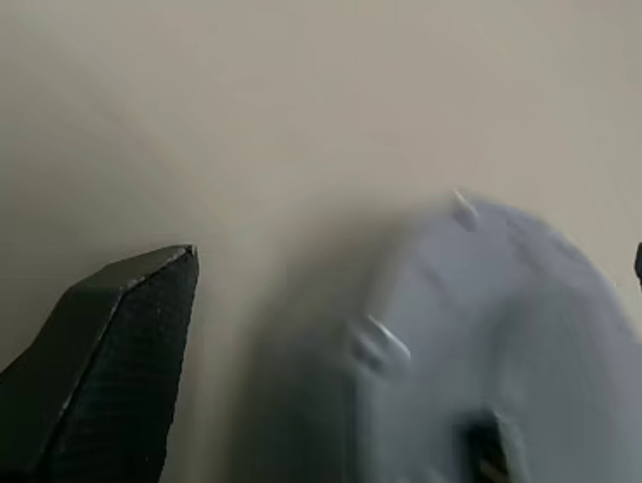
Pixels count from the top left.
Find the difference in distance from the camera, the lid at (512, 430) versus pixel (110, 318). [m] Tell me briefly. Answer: Estimated 0.040 meters.
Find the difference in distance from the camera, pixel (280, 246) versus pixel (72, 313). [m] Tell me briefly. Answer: Estimated 0.051 meters.
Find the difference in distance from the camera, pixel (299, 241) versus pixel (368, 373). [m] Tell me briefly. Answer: Estimated 0.033 meters.
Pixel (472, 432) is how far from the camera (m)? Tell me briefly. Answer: Close to 0.104 meters.
